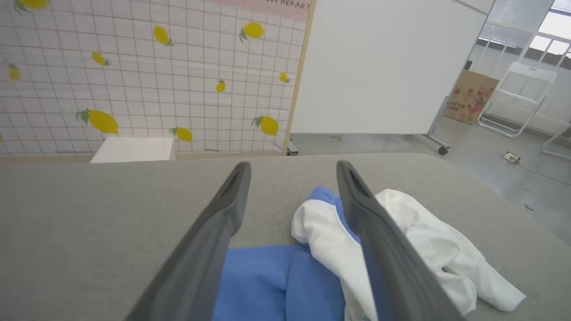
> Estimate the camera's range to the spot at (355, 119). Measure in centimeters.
Around 127.1 cm
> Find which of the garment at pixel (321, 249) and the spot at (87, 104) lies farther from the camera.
The spot at (87, 104)
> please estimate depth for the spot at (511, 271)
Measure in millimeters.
Around 285 mm
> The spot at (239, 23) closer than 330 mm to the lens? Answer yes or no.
No
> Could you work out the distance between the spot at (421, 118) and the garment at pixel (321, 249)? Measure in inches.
Around 61.9 in
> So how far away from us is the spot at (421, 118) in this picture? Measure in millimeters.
Around 1464 mm
